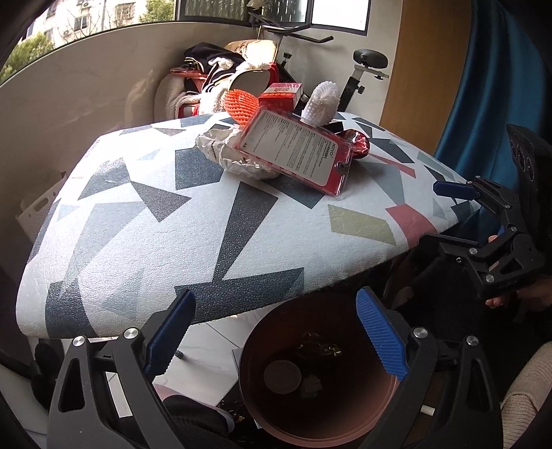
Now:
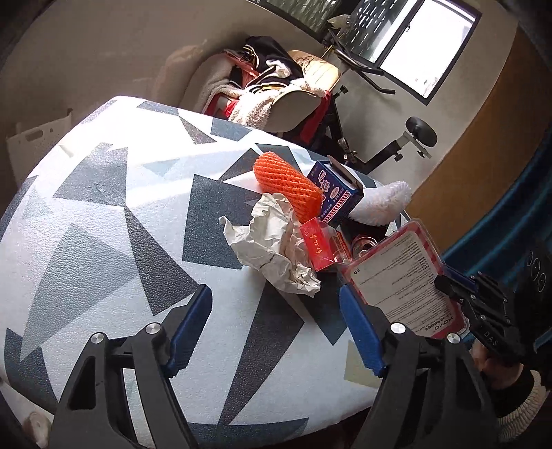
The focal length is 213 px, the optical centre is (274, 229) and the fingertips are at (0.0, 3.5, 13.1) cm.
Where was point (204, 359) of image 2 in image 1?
[197, 235]
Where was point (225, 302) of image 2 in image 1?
[210, 201]
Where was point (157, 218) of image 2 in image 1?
[154, 178]
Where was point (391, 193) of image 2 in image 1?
[317, 92]
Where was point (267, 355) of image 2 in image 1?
[249, 222]
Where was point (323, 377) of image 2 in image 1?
[308, 232]
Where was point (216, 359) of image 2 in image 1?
[207, 233]
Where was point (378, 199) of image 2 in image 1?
[311, 102]
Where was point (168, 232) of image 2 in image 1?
[163, 181]
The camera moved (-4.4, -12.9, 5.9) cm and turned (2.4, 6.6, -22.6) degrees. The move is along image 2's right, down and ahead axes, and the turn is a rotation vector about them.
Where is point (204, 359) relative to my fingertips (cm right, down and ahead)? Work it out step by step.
Same point in image 1: (197, 235)
Lens distortion: too large to triangulate
Estimated depth: about 14.5 cm
Right of the camera: about -5.8 cm
Down from the camera: about 10.7 cm
From the fingertips = (right, down, depth) - fingertips = (-5.8, 10.7, 14.5) - (0.0, 3.5, 13.1) = (-5.8, 7.2, 1.4) cm
Would the fingertips close on that exact spot? no
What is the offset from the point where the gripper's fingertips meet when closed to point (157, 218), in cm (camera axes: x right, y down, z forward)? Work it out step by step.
Same point in image 1: (154, 178)
Lens distortion: too large to triangulate
Estimated depth: about 21.2 cm
Right of the camera: about -13.1 cm
Down from the camera: about -1.3 cm
From the fingertips = (right, down, depth) - fingertips = (-13.1, -1.3, 21.2) - (0.0, 3.5, 13.1) = (-13.1, -4.8, 8.1) cm
Would the fingertips close on that exact spot? no
